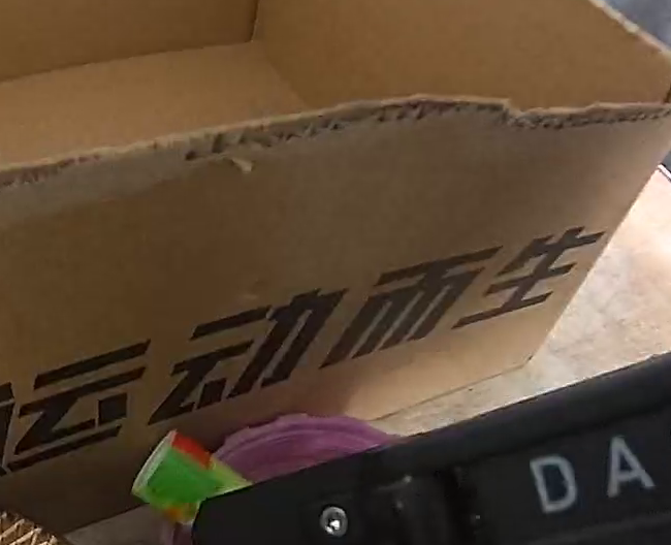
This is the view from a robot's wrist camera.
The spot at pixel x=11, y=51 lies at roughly 30 centimeters from the camera.
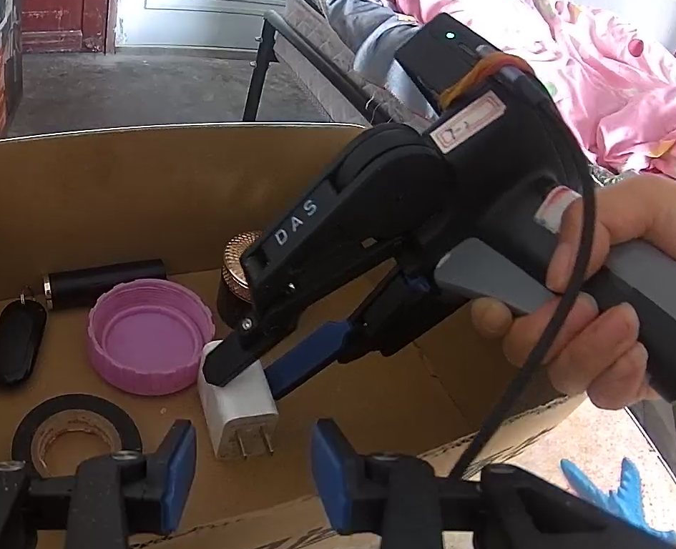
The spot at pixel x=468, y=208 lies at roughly 21 centimeters from the camera.
